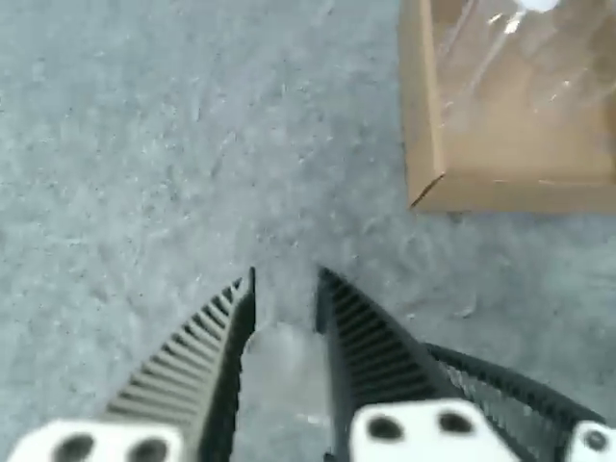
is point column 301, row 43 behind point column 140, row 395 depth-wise Yes.
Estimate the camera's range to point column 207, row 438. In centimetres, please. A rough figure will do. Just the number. 8
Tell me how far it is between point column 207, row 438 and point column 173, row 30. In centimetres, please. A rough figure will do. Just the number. 33
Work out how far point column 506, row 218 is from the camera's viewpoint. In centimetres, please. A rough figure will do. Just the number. 29
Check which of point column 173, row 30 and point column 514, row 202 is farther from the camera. point column 173, row 30
